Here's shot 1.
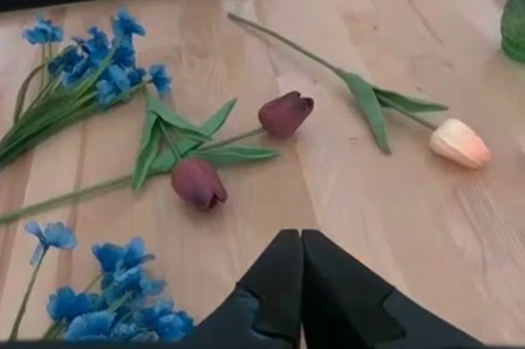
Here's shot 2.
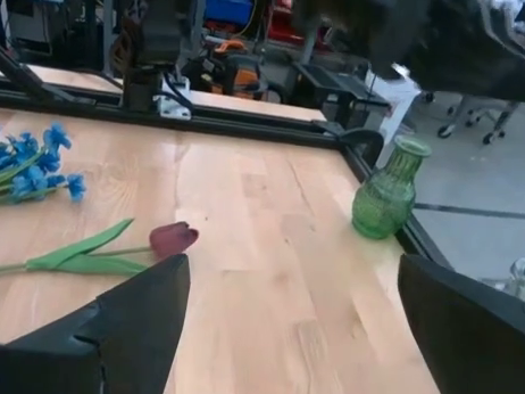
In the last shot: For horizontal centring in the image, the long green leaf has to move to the right.
